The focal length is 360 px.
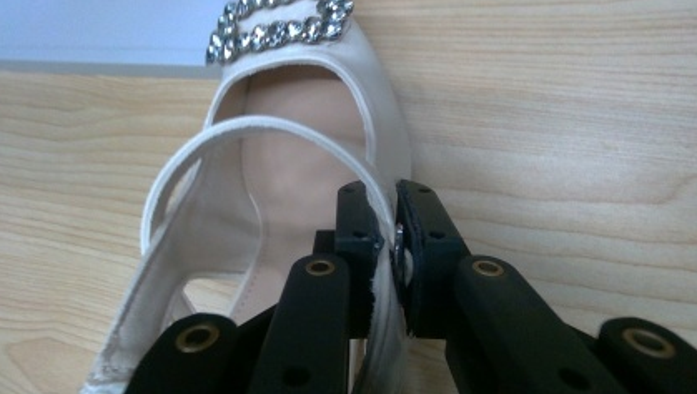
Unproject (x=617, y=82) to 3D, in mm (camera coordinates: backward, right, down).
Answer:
(-148, 111, -47)

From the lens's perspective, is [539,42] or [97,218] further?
[97,218]

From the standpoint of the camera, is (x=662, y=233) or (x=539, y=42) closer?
(x=662, y=233)

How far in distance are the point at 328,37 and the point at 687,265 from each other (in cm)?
15.9

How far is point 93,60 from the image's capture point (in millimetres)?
201

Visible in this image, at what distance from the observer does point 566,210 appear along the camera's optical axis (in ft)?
0.459

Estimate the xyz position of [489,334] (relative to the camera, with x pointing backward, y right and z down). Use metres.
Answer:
(-0.058, 0.023, 0.022)

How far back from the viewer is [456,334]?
0.072 m

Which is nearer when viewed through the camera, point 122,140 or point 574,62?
point 574,62

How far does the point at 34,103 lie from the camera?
0.703ft

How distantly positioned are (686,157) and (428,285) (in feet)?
0.424

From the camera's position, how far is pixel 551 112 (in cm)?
15.0

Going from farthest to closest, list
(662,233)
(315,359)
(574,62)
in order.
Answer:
(574,62)
(662,233)
(315,359)

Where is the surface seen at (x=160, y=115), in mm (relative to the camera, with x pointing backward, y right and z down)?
(-192, -101, -44)

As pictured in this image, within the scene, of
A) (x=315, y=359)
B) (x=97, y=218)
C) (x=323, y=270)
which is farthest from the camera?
(x=97, y=218)

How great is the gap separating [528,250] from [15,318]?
0.244 metres

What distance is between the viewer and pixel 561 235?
0.138 m

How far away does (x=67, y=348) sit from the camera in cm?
17.0

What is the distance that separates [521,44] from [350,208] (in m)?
0.124

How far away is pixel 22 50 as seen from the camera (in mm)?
215

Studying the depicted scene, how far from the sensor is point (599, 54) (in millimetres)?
152

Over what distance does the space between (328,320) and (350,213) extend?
0.035m

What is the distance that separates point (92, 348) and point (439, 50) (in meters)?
0.214
